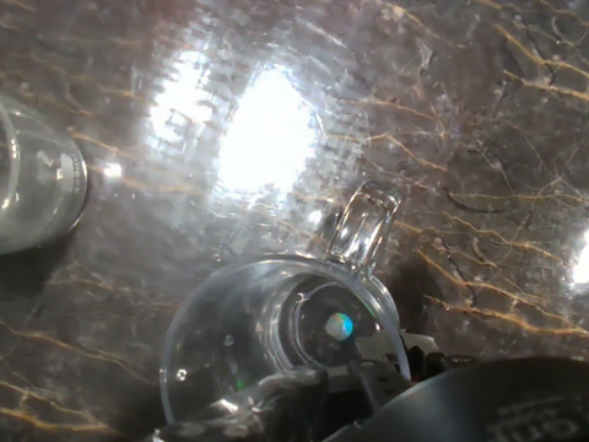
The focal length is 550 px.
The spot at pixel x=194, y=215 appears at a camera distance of 32.8 centimetres.
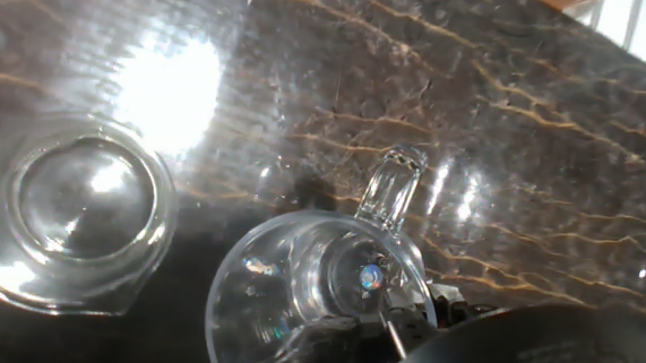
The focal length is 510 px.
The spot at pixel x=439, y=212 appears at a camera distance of 40.7 centimetres.
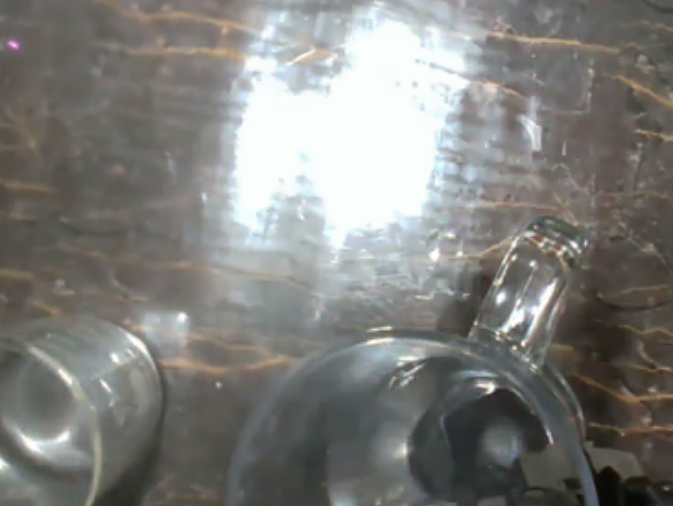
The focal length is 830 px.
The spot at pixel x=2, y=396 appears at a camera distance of 40.3 centimetres.
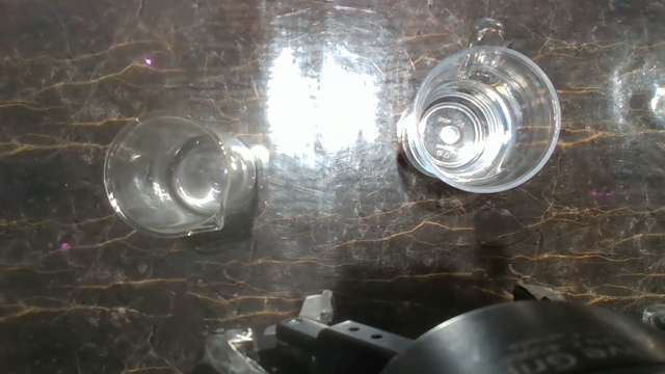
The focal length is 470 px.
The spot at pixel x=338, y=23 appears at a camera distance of 42.2 centimetres.
